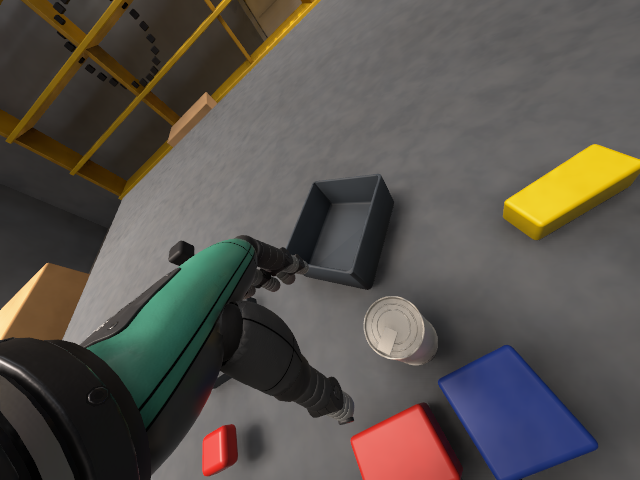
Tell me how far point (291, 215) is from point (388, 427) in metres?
0.426

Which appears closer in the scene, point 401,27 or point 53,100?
point 401,27

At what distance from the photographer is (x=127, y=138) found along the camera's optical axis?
3.926 m

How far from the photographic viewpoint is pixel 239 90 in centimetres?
136.8

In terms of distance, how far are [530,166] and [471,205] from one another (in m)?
0.089

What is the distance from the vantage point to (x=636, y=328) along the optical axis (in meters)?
0.209

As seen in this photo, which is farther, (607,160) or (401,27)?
(401,27)

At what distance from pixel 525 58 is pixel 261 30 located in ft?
13.719

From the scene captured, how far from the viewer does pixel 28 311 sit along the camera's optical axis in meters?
1.057

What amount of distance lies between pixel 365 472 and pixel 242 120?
1231 millimetres

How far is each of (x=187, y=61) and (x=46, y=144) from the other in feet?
7.427

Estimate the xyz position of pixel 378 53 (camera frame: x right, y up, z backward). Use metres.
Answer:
(0.176, 0.562, -0.693)

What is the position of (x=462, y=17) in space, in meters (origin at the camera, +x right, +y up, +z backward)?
(0.345, 0.539, -0.558)

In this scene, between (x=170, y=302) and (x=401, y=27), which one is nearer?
(x=170, y=302)

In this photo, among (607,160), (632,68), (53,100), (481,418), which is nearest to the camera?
(481,418)

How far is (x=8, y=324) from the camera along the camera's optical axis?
991 mm

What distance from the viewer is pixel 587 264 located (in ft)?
0.805

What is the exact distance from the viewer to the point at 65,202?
168.09 inches

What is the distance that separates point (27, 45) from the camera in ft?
9.635

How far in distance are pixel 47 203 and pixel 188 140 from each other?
4927mm

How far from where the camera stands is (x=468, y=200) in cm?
34.4

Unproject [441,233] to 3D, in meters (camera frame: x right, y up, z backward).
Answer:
(0.181, 0.010, -0.343)

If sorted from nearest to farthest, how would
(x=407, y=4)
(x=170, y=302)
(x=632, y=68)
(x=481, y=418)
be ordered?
(x=170, y=302) < (x=481, y=418) < (x=632, y=68) < (x=407, y=4)
